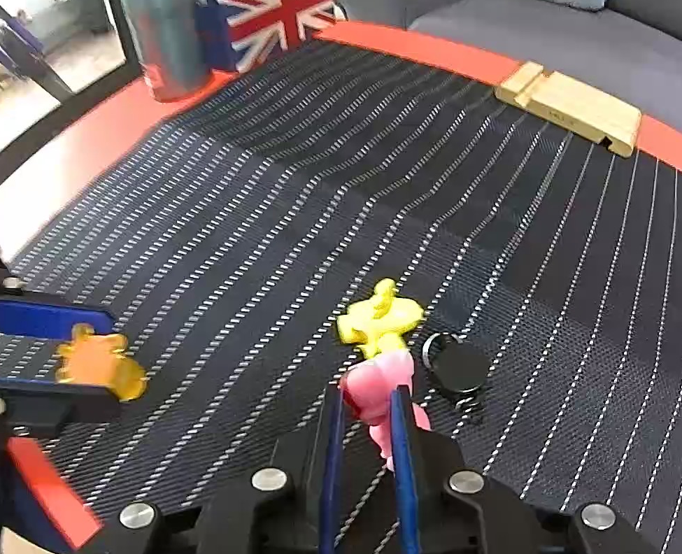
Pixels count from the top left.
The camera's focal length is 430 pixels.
Can you tell how far point 185,201 is from the camera? No need to be exact. Use a full sentence. Answer: The depth at point 185,201 is 0.27 metres.
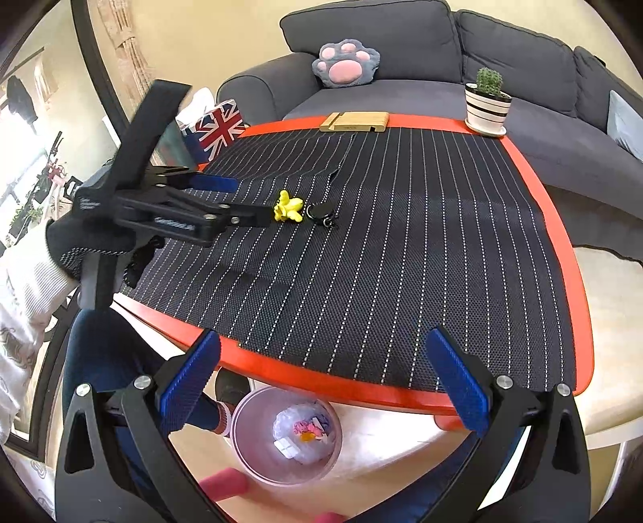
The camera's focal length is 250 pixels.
Can you tell how far point 435,261 is from the camera? No need to be exact. Use a full sentence. Answer: The depth at point 435,261 is 0.21 metres.
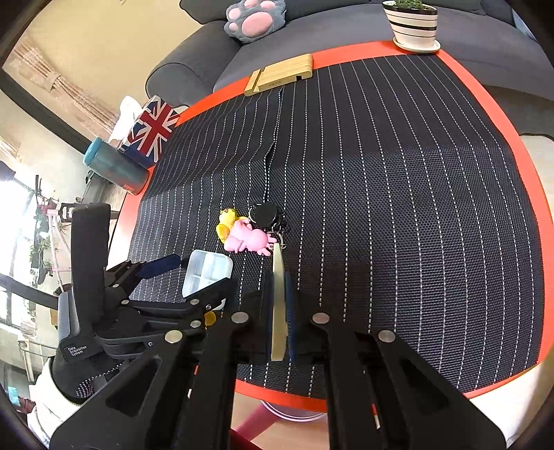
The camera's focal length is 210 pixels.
Can you tell how far point 254,360 is from the camera? No need to be exact. Use a full sentence. Answer: The depth at point 254,360 is 0.07 metres.
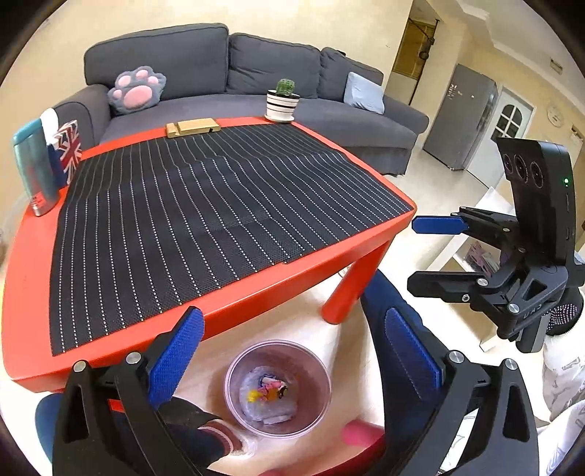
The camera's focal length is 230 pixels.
Can you tell how far point 137,273 is from the camera? No need to be exact. Use a full sentence. Answer: The depth at point 137,273 is 0.18 metres.
